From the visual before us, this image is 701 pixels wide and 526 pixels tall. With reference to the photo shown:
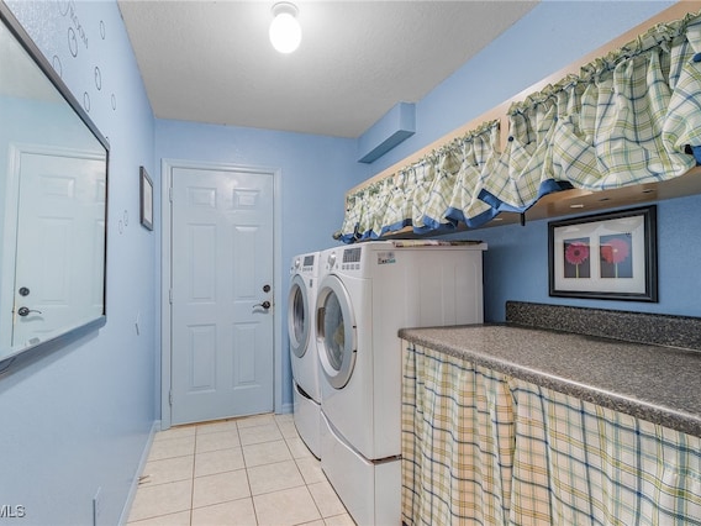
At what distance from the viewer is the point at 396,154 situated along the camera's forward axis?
9.61 ft

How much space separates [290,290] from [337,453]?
1.20 meters

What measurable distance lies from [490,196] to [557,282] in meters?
0.57

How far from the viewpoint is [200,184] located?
2896 mm

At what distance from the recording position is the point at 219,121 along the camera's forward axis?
2889 millimetres

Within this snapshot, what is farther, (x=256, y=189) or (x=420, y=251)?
(x=256, y=189)

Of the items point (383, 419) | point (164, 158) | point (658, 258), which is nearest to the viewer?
point (658, 258)

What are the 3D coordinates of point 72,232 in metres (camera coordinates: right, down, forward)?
(-0.76, -0.08, 0.97)

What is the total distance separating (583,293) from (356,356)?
0.98 meters

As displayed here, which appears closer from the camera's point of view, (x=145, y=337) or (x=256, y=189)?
(x=145, y=337)

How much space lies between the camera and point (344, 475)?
1.79 m

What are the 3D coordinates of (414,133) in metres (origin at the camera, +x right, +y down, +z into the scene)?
(0.46, -0.94, 2.69)

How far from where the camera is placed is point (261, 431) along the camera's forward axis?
271cm

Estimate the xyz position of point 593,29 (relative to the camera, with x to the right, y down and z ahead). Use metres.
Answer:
(0.94, -0.91, 1.48)

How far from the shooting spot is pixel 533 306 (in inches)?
69.2

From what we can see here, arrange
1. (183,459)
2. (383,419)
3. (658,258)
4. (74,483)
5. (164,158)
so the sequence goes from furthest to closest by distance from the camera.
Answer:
(164,158) → (183,459) → (383,419) → (658,258) → (74,483)

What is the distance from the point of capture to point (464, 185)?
1.56 metres

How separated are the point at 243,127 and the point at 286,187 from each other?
23.3 inches

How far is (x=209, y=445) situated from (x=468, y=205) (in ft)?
7.50

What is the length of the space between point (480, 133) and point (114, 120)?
154 centimetres

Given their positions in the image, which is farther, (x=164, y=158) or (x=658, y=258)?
(x=164, y=158)

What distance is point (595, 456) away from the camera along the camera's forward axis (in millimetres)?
905

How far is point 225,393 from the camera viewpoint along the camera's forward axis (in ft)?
9.58
